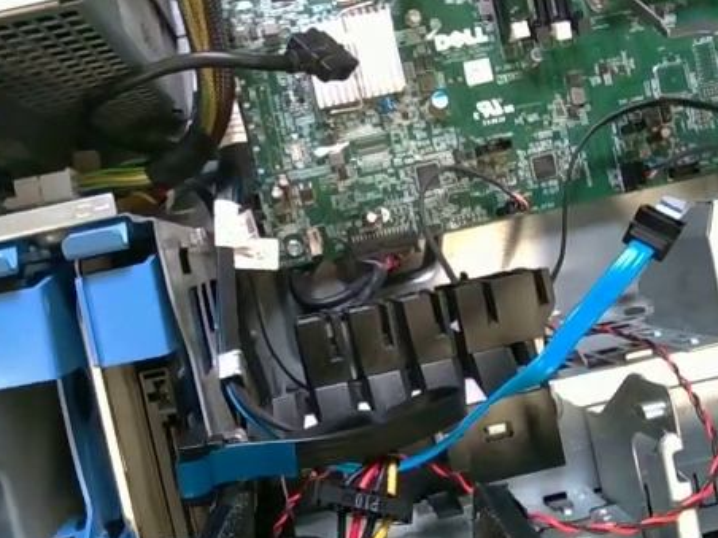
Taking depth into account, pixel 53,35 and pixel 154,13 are 0.096m apart.
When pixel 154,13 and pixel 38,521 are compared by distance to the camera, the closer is pixel 38,521.
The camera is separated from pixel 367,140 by 0.313m.
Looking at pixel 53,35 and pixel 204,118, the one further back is pixel 204,118.
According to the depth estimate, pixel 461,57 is 0.318m from the camera.
